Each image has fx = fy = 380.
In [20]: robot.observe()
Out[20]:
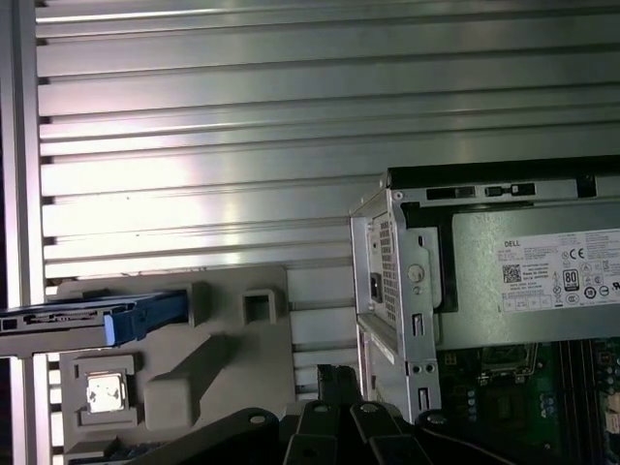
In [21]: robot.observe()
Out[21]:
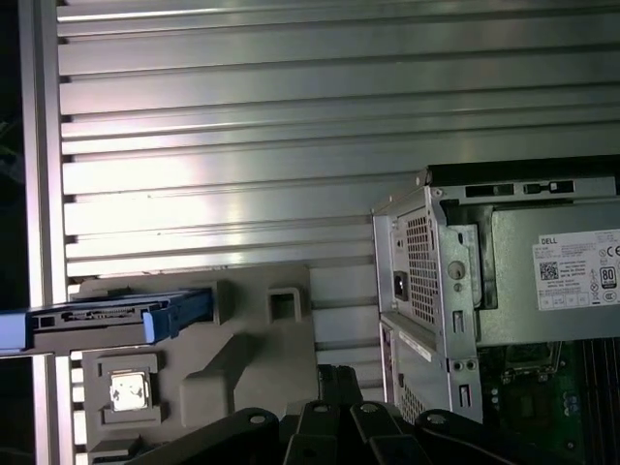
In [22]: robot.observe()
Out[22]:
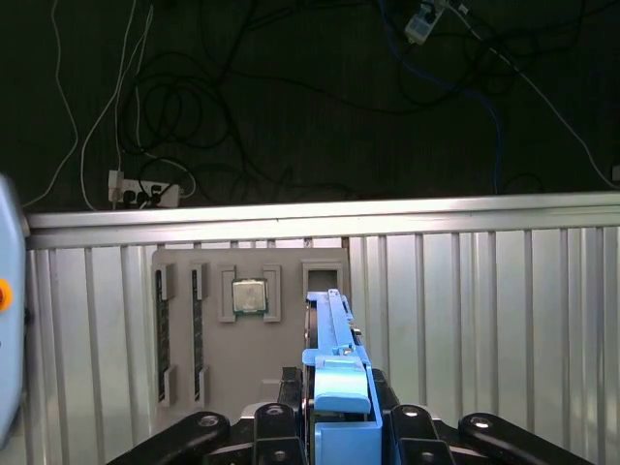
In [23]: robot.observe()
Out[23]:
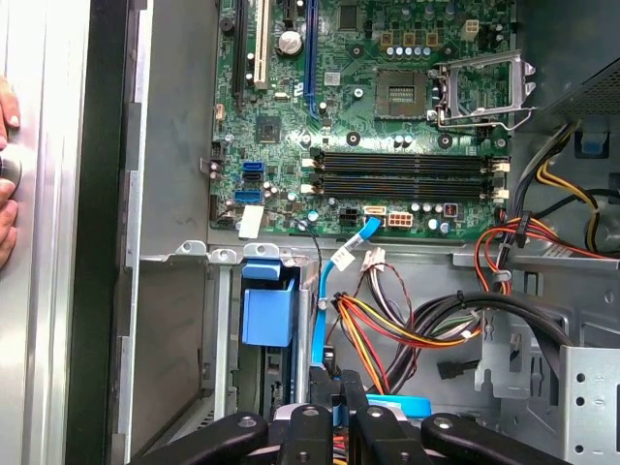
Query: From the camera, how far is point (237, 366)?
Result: 0.183 metres
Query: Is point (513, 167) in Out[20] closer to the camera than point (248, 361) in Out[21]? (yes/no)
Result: yes
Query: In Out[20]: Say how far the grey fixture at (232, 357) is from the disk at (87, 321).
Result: 0.171 metres
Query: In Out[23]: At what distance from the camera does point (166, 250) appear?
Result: 0.258 metres
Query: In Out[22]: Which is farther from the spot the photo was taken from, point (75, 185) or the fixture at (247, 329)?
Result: point (75, 185)
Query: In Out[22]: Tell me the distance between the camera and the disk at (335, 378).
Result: 0.122 metres
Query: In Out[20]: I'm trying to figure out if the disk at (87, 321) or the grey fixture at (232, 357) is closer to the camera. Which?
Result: the disk
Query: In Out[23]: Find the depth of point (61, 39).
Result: 0.359 metres
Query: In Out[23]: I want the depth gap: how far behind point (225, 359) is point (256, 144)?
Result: 0.140 metres
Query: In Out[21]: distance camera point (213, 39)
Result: 0.381 metres
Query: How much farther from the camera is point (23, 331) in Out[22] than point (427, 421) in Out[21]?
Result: 0.288 metres
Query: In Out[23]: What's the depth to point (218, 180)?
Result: 0.323 metres
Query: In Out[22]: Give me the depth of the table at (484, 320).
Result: 0.417 metres
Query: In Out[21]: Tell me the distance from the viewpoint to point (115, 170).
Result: 0.373 metres
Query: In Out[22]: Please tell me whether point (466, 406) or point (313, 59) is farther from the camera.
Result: point (313, 59)
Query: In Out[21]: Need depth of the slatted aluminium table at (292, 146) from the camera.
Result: 0.378 metres
